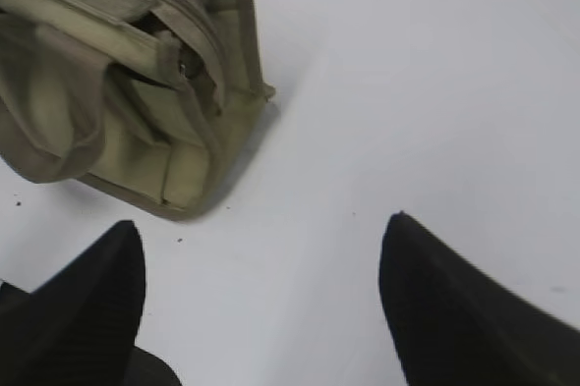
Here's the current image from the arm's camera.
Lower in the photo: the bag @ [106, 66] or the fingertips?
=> The fingertips
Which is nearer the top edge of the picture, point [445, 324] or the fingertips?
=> The fingertips
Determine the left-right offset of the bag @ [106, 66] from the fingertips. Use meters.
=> Left: 0.083 meters
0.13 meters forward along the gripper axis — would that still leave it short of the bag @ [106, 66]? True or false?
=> True
